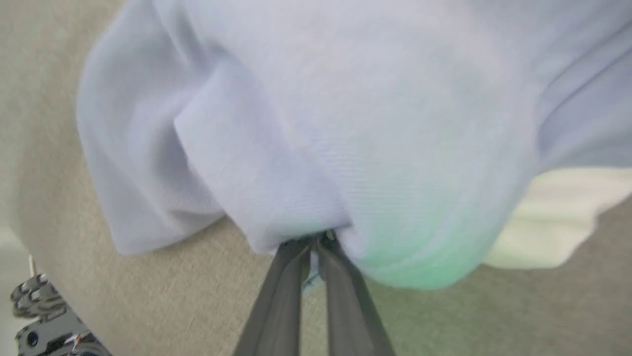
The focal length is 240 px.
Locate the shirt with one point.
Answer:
[552,217]

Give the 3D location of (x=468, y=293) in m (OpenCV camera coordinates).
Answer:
(0.074, 0.056, 0.116)

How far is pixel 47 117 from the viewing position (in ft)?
0.567

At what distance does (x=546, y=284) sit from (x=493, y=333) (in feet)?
0.118

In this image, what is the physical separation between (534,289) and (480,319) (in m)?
0.031

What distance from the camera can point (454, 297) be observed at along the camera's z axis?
0.116 metres

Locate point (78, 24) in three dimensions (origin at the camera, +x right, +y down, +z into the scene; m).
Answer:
(-0.209, -0.134, 0.202)

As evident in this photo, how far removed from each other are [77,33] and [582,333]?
39.7cm

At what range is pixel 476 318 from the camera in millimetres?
113

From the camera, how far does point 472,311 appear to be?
0.373 ft

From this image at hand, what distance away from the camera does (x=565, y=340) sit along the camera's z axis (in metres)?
0.106

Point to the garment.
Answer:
[345,123]

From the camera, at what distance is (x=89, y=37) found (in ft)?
0.635

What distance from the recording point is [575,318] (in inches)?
4.26

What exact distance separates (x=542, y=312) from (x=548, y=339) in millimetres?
12

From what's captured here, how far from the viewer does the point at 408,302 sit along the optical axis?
12.0cm
